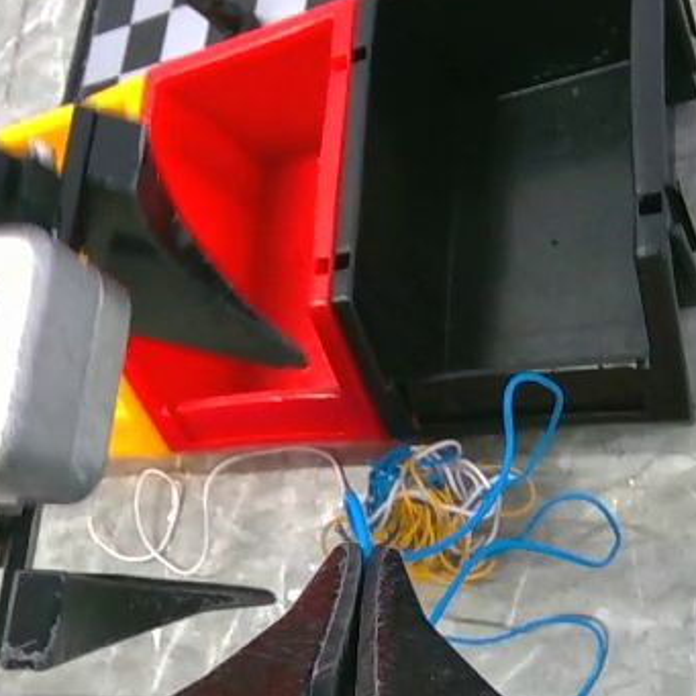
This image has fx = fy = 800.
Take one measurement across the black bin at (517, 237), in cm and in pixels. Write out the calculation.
True size ≈ 12.4 cm
Opposite edges: (341, 205), (684, 205)
Apparent size = 684 - 341 = 343 px
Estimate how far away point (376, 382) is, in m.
0.314
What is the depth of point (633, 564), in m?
0.302
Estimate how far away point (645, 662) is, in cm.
29.2
